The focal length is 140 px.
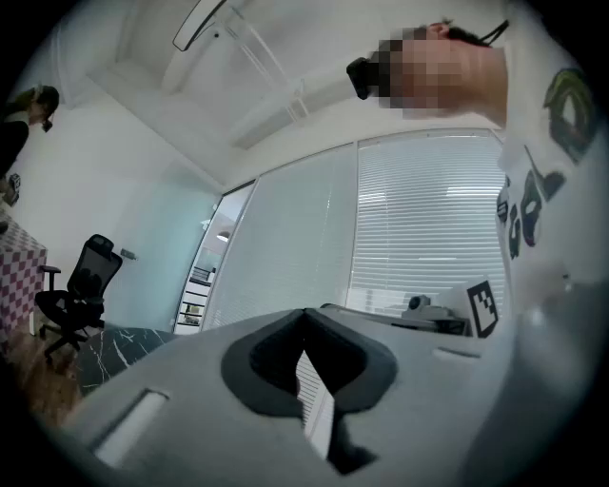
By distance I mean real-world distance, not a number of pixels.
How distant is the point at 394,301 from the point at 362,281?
15.9 centimetres

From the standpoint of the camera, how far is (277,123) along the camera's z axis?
196.6 cm

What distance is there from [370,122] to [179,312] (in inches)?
124.70

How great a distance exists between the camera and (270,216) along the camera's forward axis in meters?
1.122

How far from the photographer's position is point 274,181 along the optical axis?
1.340 meters

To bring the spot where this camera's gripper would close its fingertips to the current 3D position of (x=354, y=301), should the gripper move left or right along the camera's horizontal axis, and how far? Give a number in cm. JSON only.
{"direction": "right", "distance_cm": 20.8}

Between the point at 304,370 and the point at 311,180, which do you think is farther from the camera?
the point at 311,180

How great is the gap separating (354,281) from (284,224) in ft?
2.020

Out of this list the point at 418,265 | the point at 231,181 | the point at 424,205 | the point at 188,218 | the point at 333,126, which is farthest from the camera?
the point at 231,181

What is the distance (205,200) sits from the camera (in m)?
1.891

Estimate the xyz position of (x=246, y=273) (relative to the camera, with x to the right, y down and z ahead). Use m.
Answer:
(-0.419, 0.231, 0.991)

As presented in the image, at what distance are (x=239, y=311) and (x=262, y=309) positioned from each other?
222mm

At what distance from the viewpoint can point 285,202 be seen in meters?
1.101

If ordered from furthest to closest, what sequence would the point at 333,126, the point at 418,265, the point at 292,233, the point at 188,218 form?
the point at 188,218
the point at 333,126
the point at 292,233
the point at 418,265

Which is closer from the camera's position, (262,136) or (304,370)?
(304,370)

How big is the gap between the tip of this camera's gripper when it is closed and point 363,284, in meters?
0.555

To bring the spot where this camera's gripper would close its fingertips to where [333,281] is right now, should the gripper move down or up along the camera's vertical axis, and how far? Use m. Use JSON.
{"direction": "down", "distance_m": 0.134}

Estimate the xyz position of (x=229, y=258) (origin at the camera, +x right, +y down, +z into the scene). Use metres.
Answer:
(-0.662, 0.146, 1.187)

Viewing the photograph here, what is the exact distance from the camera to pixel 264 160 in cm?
174.3

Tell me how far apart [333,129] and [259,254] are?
140.3 centimetres

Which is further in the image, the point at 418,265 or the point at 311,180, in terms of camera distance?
the point at 311,180

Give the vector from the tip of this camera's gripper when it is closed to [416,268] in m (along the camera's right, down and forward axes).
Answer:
(0.452, 0.058, 0.388)

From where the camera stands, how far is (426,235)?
1.708 ft

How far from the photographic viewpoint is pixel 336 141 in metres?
1.110

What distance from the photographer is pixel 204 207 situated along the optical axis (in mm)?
1889

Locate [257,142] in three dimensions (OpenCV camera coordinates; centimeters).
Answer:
(-90.5, -192.5, 237.0)

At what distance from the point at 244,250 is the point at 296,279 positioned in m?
0.583
